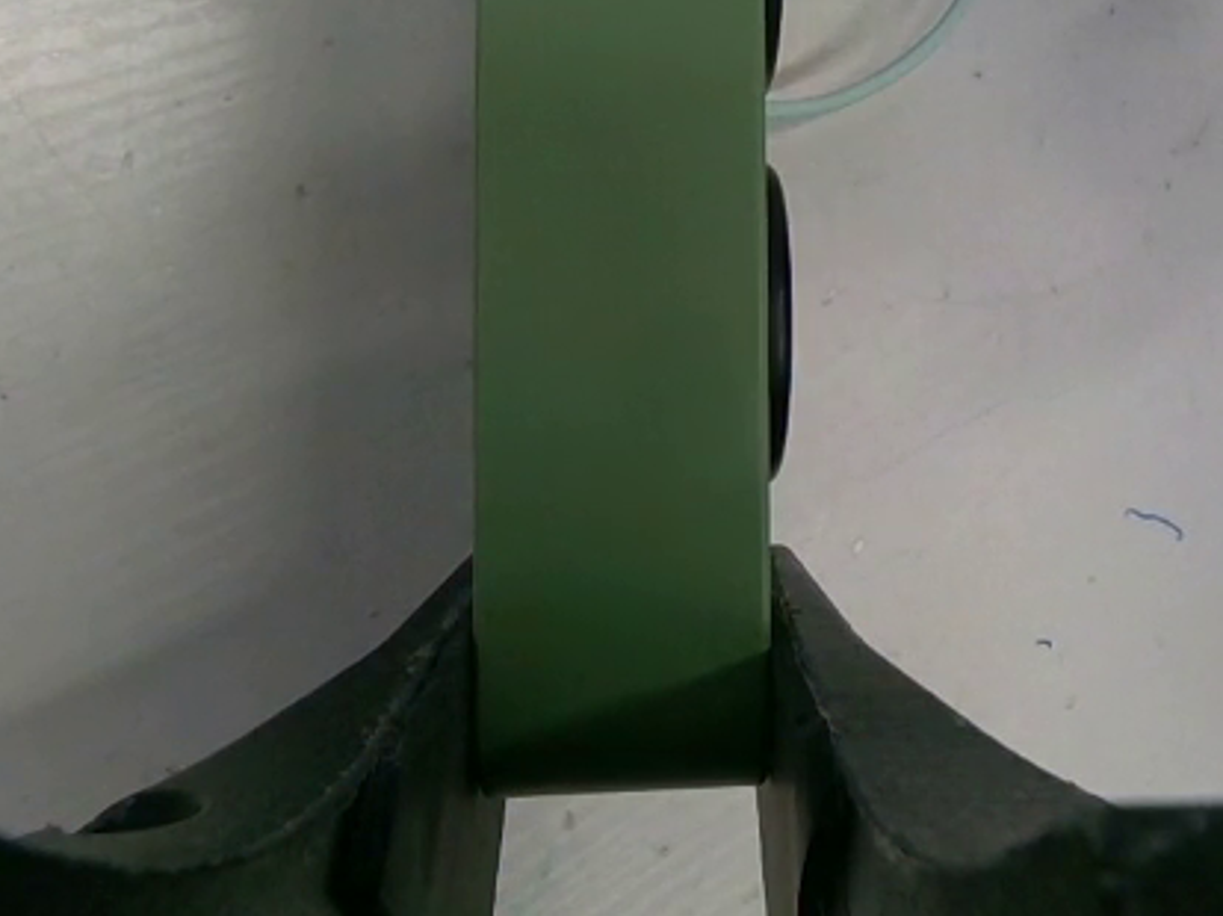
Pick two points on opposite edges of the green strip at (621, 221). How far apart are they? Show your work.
Physical size ≈ 2.7 cm
Endpoints: (480, 221), (763, 221)
Size in pixels = 763 - 480 = 283 px
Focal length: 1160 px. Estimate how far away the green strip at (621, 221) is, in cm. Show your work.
Distance = focal length * physical size / size in pixels = 1160 * 2.7 / 283 = 11.1 cm
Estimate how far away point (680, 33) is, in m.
0.111
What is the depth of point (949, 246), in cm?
22.5
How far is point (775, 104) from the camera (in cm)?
19.9
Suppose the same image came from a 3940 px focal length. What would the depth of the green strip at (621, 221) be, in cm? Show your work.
Distance = focal length * physical size / size in pixels = 3940 * 2.7 / 283 = 37.6 cm
